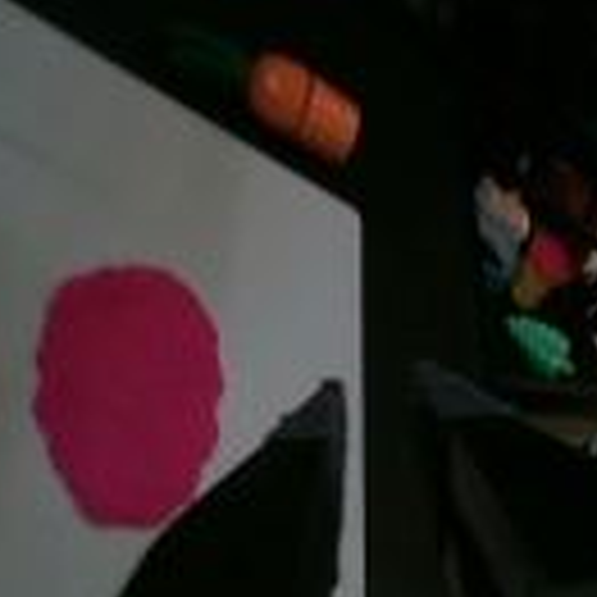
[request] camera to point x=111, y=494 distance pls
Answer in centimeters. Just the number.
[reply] 32.5
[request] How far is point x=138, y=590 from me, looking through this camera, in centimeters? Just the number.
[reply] 8.4
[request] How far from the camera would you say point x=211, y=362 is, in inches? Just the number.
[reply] 15.3
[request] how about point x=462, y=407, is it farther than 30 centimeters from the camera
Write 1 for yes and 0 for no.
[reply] 0
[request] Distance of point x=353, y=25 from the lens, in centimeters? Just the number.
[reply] 65.7
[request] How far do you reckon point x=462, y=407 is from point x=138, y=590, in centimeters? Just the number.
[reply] 5.8
